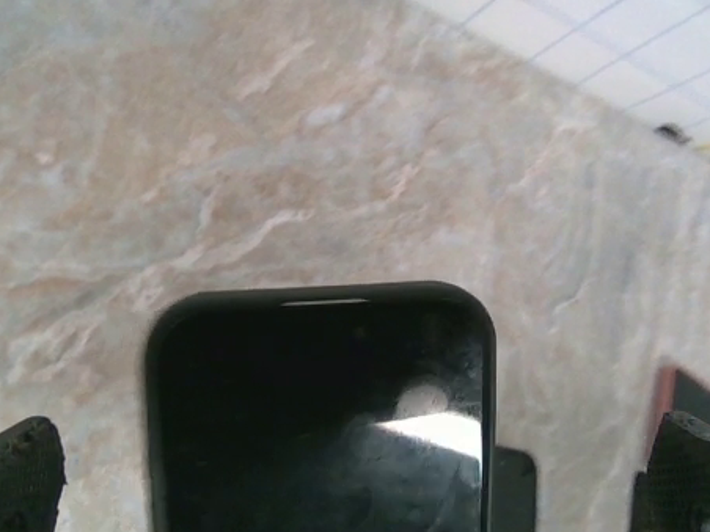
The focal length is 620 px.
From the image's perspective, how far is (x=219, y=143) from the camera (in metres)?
0.35

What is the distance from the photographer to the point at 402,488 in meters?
0.13

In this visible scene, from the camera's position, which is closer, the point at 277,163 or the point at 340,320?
the point at 340,320

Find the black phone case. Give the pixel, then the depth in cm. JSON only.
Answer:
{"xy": [151, 377], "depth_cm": 12.0}

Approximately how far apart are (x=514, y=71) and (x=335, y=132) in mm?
198

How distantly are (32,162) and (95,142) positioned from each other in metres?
0.03

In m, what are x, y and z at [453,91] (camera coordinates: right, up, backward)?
(0.074, 0.133, -0.464)

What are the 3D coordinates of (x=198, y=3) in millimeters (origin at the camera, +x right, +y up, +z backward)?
(-96, 161, -368)

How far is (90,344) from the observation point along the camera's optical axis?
29.4 cm

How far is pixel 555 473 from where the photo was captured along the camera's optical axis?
424 mm

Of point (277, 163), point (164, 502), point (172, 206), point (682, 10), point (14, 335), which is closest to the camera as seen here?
point (164, 502)

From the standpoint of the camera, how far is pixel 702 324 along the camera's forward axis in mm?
557

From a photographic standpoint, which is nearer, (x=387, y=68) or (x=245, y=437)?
(x=245, y=437)

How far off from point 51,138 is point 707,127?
2.006ft

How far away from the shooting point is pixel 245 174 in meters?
0.36

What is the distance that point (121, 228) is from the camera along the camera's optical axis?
314 millimetres

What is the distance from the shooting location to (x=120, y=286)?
1.007 feet
